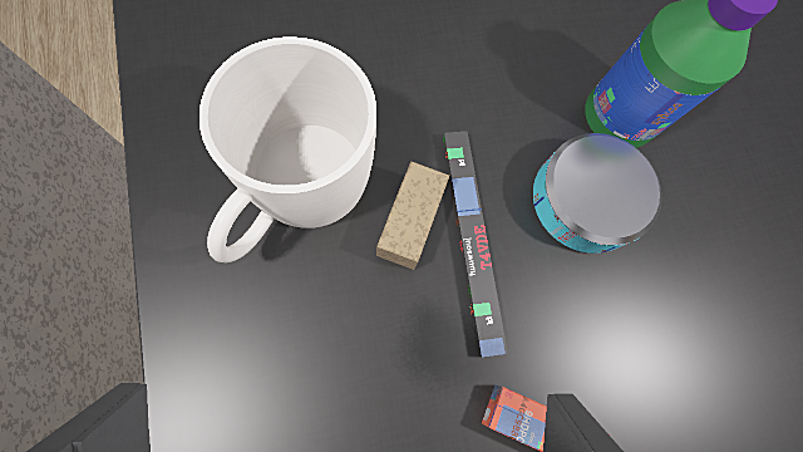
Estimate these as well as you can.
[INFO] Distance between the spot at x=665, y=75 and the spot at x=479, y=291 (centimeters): 18.3
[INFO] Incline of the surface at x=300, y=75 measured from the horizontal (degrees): 88
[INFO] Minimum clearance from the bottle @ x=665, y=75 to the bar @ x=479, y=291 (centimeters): 10.4
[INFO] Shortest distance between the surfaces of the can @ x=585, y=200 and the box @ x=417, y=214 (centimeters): 6.8
